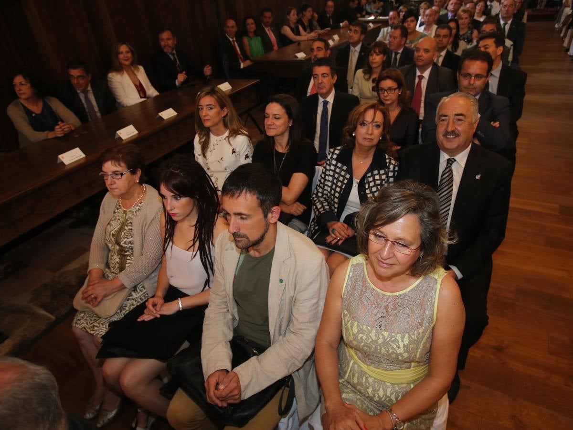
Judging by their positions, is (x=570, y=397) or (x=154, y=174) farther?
(x=154, y=174)

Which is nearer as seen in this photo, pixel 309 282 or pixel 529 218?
pixel 309 282

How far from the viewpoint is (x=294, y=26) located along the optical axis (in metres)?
8.06

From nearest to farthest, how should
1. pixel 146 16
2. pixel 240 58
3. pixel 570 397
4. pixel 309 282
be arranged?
pixel 309 282 < pixel 570 397 < pixel 146 16 < pixel 240 58

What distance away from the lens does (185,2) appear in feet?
20.0

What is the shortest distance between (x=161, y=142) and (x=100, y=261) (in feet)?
5.59

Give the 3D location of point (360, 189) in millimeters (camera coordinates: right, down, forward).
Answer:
(465, -160, 2287)

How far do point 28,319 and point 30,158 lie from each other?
4.15 feet

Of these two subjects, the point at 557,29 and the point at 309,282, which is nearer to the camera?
the point at 309,282

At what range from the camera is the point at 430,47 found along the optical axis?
345 cm

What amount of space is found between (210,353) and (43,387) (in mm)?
737

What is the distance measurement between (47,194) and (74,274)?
85 cm

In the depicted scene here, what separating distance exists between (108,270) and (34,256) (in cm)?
188

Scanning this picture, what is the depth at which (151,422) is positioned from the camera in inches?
77.4

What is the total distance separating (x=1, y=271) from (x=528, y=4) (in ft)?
61.7

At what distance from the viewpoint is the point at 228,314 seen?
1.73m

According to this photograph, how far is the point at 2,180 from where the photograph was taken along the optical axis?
260cm

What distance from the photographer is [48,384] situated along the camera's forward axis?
93 cm

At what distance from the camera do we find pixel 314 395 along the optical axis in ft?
5.49

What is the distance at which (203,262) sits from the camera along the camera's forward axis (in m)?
1.90

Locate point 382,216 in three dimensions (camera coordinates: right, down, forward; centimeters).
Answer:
(34, 0, 129)

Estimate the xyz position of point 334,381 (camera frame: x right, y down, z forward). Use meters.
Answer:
(0.20, 0.67, 1.48)

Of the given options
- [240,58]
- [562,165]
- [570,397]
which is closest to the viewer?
[570,397]
